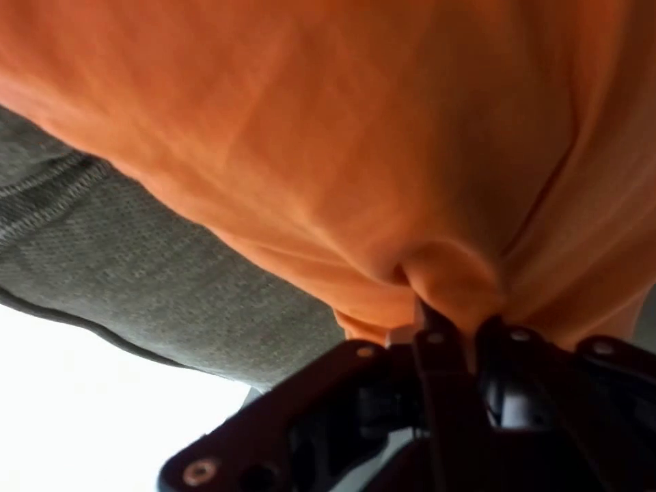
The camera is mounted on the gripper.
what is distance of the spot at (375,248) to the camera
Answer in centimeters. Return JSON.
Answer: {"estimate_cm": 13.1}
how far away is the spot at (65,191) from the spot at (158,222)
Answer in centimeters. Return JSON.
Answer: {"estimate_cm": 4.9}
Find which of the spot at (646,345) and the spot at (118,296) lies farther from the camera. Return JSON.
Answer: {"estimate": "spot at (646,345)"}
